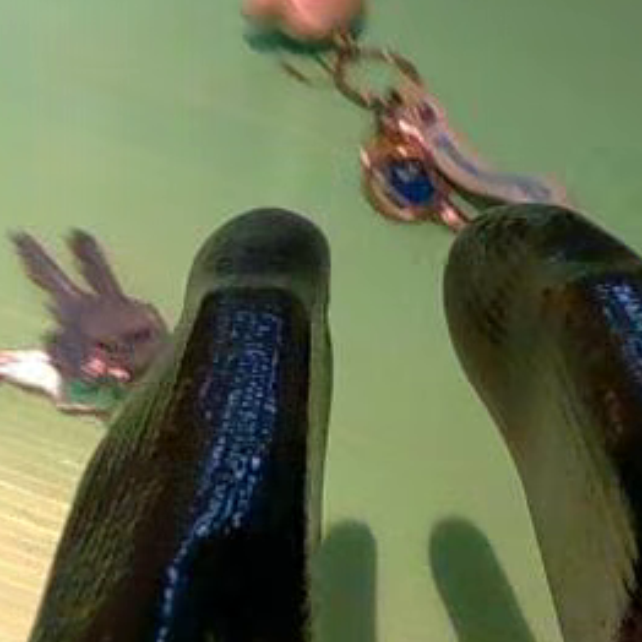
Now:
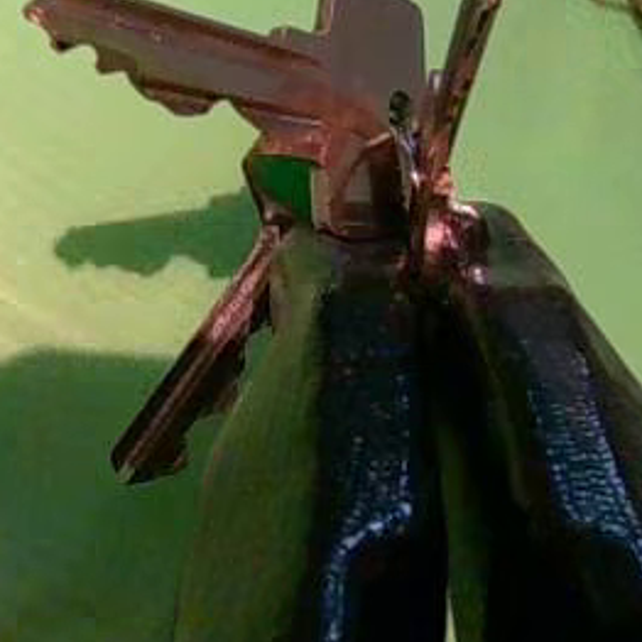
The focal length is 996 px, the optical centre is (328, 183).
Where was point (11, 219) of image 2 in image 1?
out of view
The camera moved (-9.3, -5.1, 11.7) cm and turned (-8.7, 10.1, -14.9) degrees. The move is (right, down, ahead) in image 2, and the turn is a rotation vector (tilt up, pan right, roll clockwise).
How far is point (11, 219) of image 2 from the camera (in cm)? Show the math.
In image 1: out of view, so can't triangulate
Depth ≈ 11.7 cm
